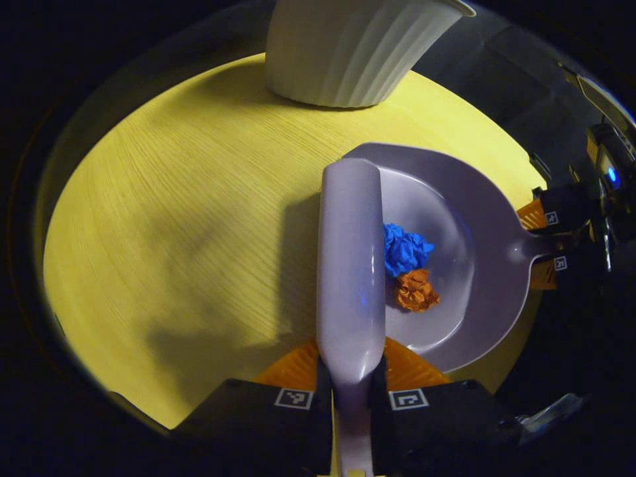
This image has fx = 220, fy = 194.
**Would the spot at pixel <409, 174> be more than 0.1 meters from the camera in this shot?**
Yes.

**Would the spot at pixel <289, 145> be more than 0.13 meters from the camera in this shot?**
Yes.

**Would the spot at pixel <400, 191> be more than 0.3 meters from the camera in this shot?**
No.

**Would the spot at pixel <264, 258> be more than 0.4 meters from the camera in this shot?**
No.

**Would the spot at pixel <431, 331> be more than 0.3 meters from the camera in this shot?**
No.

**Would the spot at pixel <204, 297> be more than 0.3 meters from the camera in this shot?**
No.

